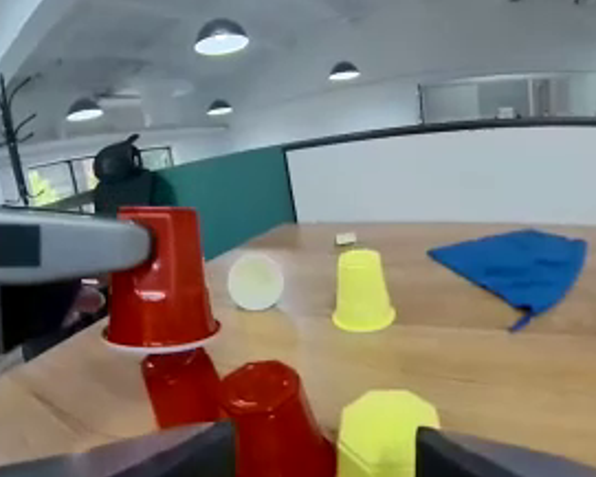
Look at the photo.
Prompt: I want to know how far pixel (498, 53) is from the camera. No need to be exact.
Response: From where the picture was taken, pixel (498, 53) is about 14 feet away.

Prompt: Check: pixel (60, 447) nearer than 0.5 feet to camera? Answer yes or no.
Response: no

Prompt: Compute the depth of pixel (251, 111) in camera coordinates. No need to be exact.
Response: The estimated depth of pixel (251, 111) from the camera is 21 feet.

Prompt: What's the straight distance from pixel (251, 111) over to pixel (104, 198)? No need to be exact.
Response: From pixel (251, 111) to pixel (104, 198) it is 18 feet.

Prompt: Estimate how far pixel (181, 361) lies from pixel (185, 179) in the physical scene. No need to be exact.
Response: The direct distance between pixel (185, 179) and pixel (181, 361) works out to 4 feet.

Prompt: What's the length of the vector from pixel (489, 108) to pixel (60, 447)? No need to be exact.
Response: In the real scene, pixel (489, 108) and pixel (60, 447) are separated by 19 feet, point to point.

Prompt: Work out how much farther pixel (489, 108) lies from the camera than pixel (104, 198) does. No need to be exact.
Response: Subtracting the depth of pixel (104, 198) from that of pixel (489, 108) gives 11 feet.

Prompt: Which one is deeper in the image, pixel (185, 179) or pixel (181, 361)?
Response: When pixel (181, 361) and pixel (185, 179) are compared by camera distance, the farther is pixel (185, 179).

